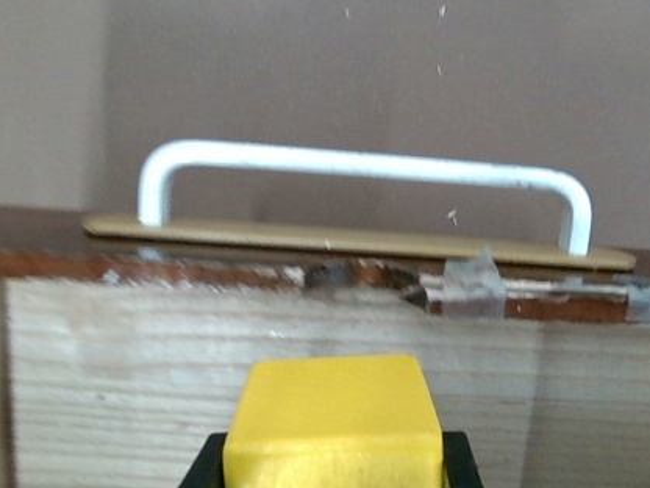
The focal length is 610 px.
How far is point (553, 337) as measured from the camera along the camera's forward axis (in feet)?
0.837

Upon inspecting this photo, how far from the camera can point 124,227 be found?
213 millimetres

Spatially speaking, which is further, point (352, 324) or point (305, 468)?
point (352, 324)

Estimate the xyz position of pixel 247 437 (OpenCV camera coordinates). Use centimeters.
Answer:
(-1.8, 4.5, 14.3)

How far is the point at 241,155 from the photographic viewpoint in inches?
8.61

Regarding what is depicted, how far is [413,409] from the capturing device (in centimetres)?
15.2

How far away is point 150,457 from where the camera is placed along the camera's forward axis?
27.4 cm

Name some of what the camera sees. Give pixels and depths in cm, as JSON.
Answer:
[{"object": "yellow block", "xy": [330, 474], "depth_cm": 14.0}]

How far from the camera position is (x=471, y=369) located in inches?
10.23

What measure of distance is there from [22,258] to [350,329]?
12.7 centimetres

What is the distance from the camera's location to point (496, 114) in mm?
357

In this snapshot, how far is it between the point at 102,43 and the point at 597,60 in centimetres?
28.8

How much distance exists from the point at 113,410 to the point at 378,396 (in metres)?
0.156

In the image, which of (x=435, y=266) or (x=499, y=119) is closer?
(x=435, y=266)

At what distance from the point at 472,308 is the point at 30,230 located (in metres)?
0.154

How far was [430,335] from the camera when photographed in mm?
257

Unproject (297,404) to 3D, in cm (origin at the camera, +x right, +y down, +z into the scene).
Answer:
(-0.7, 4.1, 15.7)

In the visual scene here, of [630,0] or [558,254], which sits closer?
[558,254]
